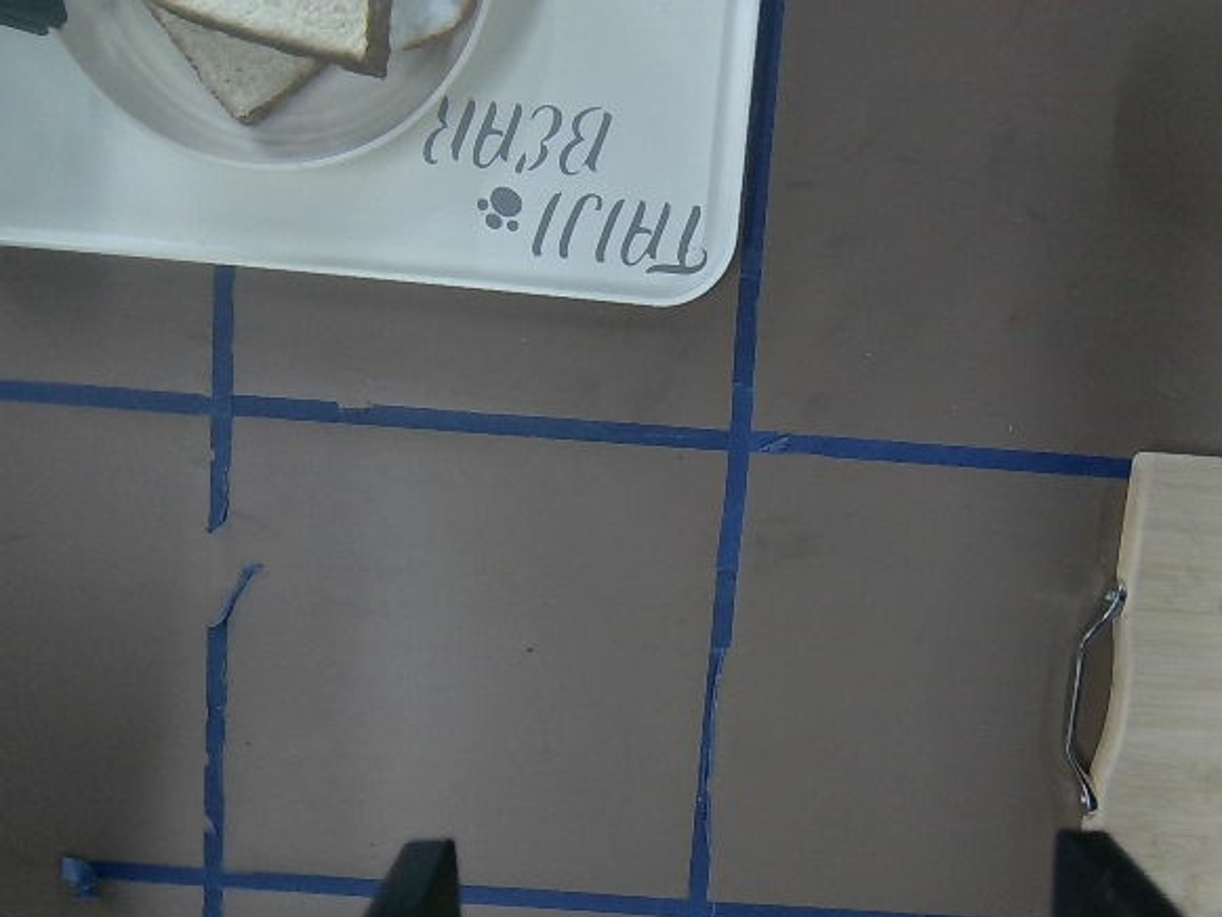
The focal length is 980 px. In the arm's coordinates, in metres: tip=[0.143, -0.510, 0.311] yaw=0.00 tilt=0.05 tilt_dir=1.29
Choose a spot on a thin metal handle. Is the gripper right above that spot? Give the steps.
Thin metal handle: pixel (1115, 598)
Spot straight below the gripper: (696, 580)
Offset right in the image ≈ 0.200 m
Offset up in the image ≈ -0.013 m
Image right, in the arm's axes = (cos(yaw), sin(yaw)) = (cos(0.00), sin(0.00)) = (1.000, 0.000)
Image up, in the arm's axes = (-sin(yaw), cos(yaw)) = (0.000, 1.000)
Move = offset right × image right + offset up × image up = 0.200 × (1.000, 0.000) + (-0.013) × (0.000, 1.000) = (0.200, -0.013) m
Goal = tip + move = (0.143, -0.510) + (0.200, -0.013) = (0.343, -0.523) m
Length of the move = √(0.200² + (-0.013)²) = 0.200 m
Lined up (within 0.02 m)? 0.200 ≥ 0.02, so no
